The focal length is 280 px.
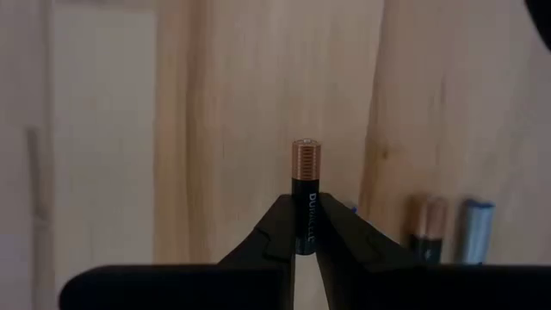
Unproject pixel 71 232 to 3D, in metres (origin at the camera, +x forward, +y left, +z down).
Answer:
(0.125, 0.093, 0.034)

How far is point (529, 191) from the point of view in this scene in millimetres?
130

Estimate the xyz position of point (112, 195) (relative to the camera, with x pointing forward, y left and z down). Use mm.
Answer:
(123, 74, 17)

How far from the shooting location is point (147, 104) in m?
0.118

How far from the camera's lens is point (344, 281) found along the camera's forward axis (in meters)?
0.069

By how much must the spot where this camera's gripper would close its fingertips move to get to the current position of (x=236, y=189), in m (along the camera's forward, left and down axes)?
(0.015, 0.029, -0.005)

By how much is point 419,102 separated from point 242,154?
8.1 cm

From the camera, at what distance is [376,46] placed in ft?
0.387

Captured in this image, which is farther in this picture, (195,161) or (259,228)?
(195,161)

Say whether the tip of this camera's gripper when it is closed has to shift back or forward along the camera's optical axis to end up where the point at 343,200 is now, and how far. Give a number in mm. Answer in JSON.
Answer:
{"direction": "forward", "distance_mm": 18}

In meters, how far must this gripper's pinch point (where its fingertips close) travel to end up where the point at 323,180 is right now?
0.021

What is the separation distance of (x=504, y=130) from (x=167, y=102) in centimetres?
15.0

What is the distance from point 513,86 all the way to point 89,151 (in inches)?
7.44

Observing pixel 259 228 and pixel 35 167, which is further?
pixel 35 167

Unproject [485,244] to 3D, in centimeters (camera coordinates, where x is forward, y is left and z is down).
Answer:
(12.7, -9.6, 4.0)

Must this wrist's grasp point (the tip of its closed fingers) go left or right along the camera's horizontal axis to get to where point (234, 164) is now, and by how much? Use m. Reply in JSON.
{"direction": "left", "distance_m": 0.029}

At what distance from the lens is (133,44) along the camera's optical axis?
0.374ft

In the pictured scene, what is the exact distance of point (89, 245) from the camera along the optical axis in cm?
12.6

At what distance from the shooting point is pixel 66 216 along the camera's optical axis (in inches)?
4.88

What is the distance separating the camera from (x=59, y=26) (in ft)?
0.367

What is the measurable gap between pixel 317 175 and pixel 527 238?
117 mm

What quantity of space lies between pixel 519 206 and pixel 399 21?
0.341 ft

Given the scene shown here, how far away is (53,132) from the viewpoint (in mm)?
118

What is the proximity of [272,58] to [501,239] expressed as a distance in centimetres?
13.8

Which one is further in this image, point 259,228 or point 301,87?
point 301,87
